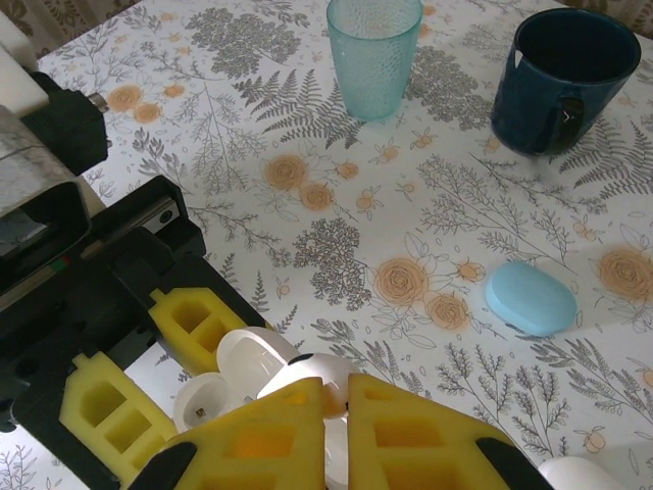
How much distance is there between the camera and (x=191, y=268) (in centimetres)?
13.8

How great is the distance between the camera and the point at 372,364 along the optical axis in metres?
0.284

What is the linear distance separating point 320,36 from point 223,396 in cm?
44.4

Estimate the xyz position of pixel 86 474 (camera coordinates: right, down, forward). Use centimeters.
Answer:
(-6.7, 6.3, 10.8)

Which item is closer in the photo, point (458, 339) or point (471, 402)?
point (471, 402)

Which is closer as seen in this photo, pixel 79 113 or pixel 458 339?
pixel 79 113

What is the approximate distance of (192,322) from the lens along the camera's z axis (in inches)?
5.41

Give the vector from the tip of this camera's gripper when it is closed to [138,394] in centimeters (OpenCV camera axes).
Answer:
(-5.9, 0.9, 2.6)

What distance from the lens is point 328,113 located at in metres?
0.401

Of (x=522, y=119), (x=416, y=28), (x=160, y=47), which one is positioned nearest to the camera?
(x=416, y=28)

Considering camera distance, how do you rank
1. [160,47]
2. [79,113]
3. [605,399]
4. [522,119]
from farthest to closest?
[160,47], [522,119], [605,399], [79,113]

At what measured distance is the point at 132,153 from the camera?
1.298 ft

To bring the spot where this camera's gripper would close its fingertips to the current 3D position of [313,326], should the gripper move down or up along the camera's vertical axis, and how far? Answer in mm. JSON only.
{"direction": "down", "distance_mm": 26}

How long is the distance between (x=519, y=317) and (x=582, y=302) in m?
0.063

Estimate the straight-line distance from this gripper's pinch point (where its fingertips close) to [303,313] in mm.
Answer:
214

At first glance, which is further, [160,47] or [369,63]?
[160,47]

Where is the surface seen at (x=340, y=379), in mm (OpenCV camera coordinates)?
(2, 31, 91)

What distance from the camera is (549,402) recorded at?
264mm

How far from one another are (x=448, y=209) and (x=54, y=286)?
0.289 metres

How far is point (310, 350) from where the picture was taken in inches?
11.50

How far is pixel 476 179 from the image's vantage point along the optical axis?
0.352 metres

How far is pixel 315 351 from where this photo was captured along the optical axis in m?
0.291

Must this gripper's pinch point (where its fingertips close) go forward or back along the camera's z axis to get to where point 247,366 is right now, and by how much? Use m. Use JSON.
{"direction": "forward", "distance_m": 0.027}

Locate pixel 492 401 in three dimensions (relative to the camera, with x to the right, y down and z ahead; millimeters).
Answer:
(110, 106, 267)

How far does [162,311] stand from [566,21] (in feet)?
1.234

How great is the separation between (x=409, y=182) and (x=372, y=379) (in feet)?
0.944

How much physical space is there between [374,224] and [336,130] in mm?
113
